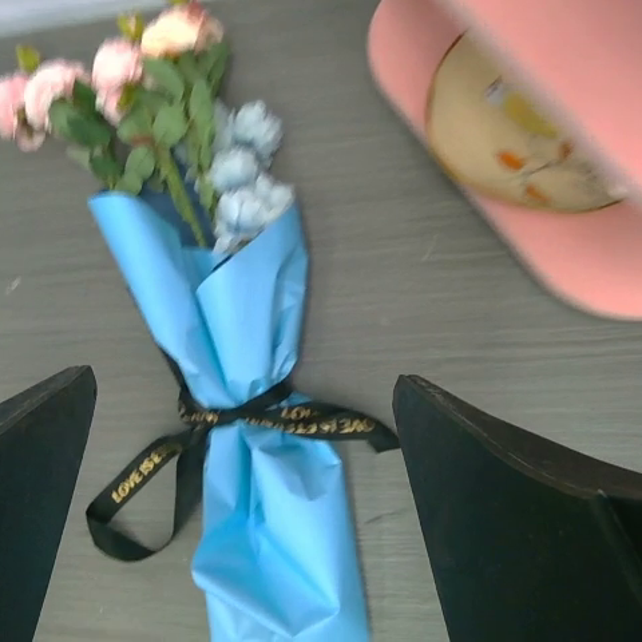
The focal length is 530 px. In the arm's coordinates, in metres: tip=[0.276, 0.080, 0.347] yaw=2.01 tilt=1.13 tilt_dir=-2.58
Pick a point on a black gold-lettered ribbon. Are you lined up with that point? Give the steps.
Black gold-lettered ribbon: at (312, 420)
Spot straight below the gripper: (331, 426)
Gap right in the picture ≈ -0.014 m
Gap up in the picture ≈ 0.005 m
Picture right, in the arm's axes = (cos(yaw), sin(yaw)) = (cos(2.01), sin(2.01)) = (-0.425, 0.905)
Picture up, in the arm's axes = (-sin(yaw), cos(yaw)) = (-0.905, -0.425)
Move = gap right · picture right + gap up · picture up = -0.014 · (-0.425, 0.905) + 0.005 · (-0.905, -0.425) = (0.001, -0.015) m
New position = tip + move = (0.276, 0.080) + (0.001, -0.015) = (0.277, 0.065) m
Distance to move = √(0.001² + (-0.015)²) = 0.015 m
Lined up (within 0.02 m)? 0.015 < 0.02, so yes
